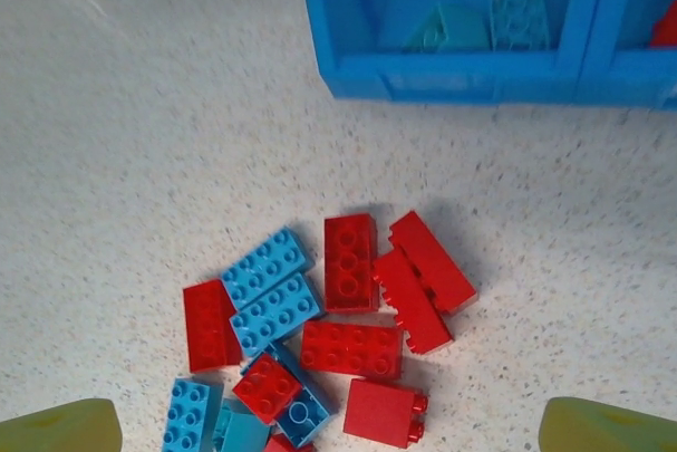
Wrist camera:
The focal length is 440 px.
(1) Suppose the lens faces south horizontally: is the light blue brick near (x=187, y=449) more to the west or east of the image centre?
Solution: East
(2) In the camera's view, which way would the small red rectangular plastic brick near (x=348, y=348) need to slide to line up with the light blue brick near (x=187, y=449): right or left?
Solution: Left
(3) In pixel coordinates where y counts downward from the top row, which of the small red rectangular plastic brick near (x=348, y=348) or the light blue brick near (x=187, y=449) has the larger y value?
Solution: The light blue brick
